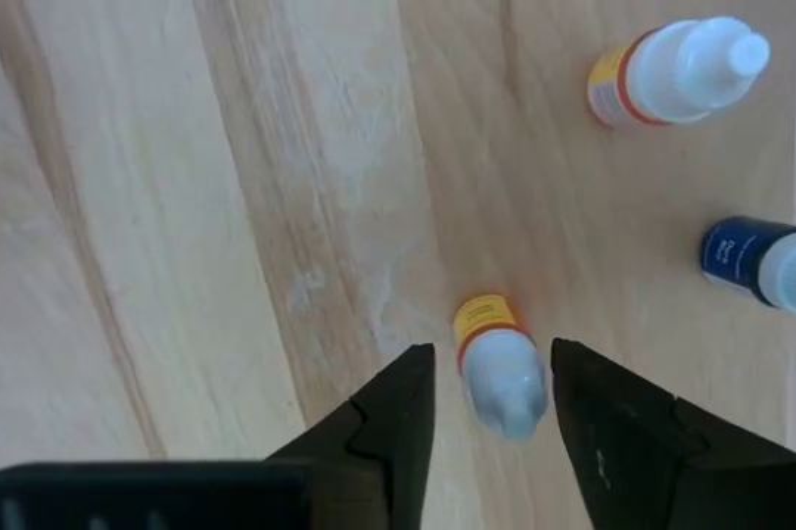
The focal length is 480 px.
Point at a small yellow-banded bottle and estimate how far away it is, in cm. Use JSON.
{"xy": [498, 359], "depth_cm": 9.4}
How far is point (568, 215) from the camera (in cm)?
11.8
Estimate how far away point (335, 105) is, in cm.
11.0
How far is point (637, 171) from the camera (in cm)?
11.5
